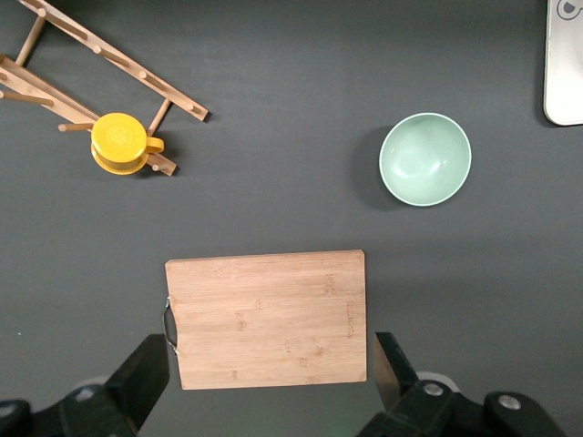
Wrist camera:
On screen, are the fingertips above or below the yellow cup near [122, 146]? Below.
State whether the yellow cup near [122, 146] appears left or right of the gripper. Left.
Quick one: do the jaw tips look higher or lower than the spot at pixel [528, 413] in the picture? Higher.
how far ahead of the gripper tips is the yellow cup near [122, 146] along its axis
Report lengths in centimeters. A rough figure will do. 31 cm.
